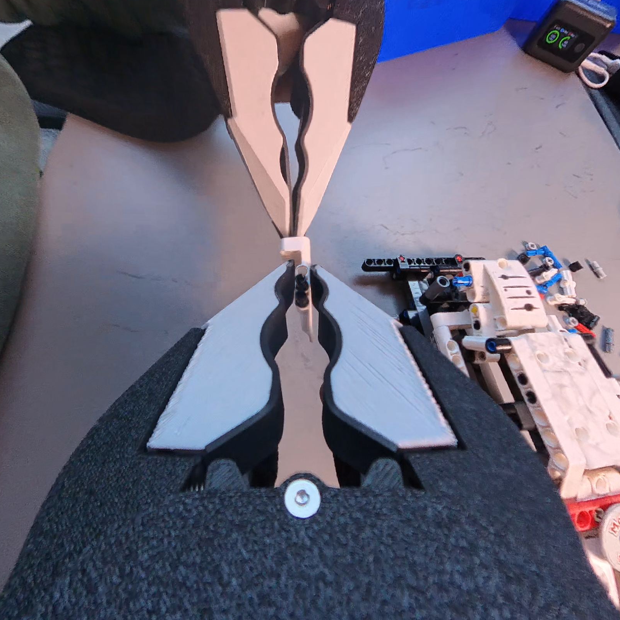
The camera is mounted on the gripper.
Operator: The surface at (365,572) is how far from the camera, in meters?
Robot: 0.045 m
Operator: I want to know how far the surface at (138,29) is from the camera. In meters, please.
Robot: 0.258 m
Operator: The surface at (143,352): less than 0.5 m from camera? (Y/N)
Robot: Y
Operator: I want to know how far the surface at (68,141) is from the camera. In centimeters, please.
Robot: 23.6 cm
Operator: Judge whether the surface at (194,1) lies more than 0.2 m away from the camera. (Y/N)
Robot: N
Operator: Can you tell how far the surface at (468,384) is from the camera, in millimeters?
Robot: 79 mm
